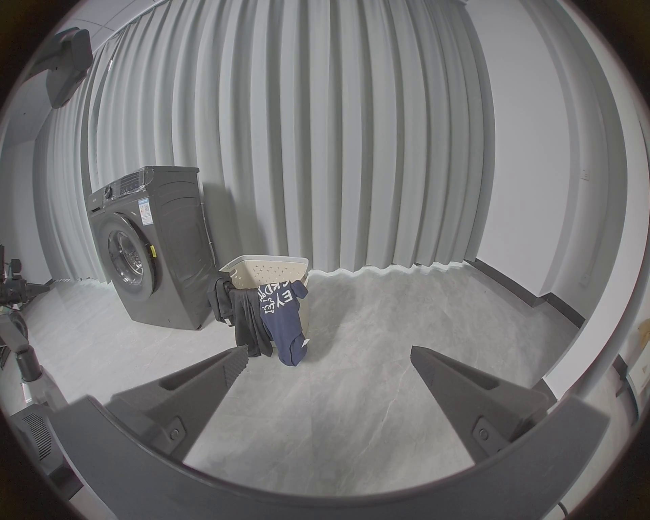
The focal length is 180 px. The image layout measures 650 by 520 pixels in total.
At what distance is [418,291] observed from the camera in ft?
3.694

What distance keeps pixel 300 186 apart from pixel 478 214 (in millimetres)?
1526

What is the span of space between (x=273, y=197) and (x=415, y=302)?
3.673ft

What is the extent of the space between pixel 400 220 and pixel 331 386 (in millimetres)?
1176

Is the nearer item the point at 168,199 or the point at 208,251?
the point at 168,199

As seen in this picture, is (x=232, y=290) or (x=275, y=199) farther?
(x=275, y=199)

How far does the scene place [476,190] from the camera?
3.729 ft

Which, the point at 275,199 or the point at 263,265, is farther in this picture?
the point at 275,199

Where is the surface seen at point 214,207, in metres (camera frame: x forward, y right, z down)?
(1.056, -0.756, -0.354)

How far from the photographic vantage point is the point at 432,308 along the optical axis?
949mm

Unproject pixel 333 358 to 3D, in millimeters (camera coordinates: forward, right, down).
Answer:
(695, 33, 422)

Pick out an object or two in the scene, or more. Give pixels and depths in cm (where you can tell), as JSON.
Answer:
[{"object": "dark baseboard", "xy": [521, 290]}, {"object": "T-shirt", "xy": [282, 319], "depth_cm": 57.2}]

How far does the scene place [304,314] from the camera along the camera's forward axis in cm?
77.6

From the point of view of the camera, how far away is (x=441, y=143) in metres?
0.992

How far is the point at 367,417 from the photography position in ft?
1.494

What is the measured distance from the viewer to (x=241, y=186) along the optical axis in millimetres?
1040

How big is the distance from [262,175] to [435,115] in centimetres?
129.0

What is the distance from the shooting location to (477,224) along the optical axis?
127.0 cm
